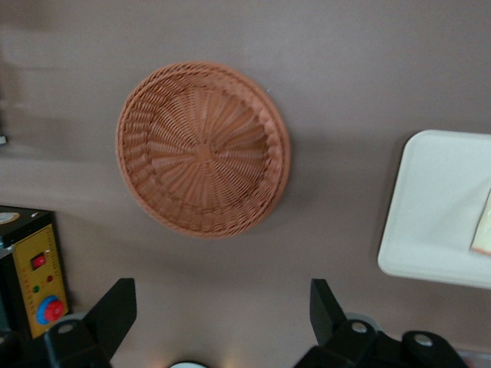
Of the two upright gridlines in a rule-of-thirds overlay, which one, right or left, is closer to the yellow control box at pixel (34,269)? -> left
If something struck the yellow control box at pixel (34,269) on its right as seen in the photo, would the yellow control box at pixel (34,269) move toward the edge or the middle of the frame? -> the edge
